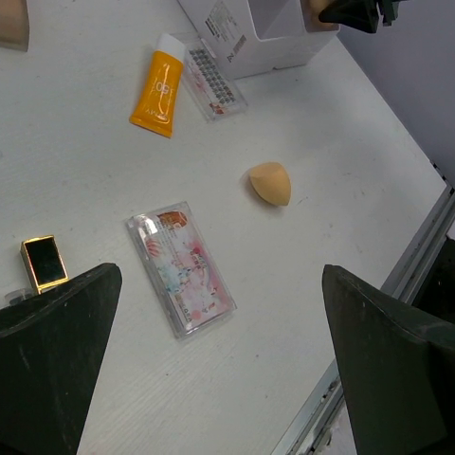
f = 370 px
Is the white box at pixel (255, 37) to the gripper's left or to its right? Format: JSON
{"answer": "right"}
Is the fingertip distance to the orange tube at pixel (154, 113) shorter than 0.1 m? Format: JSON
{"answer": false}
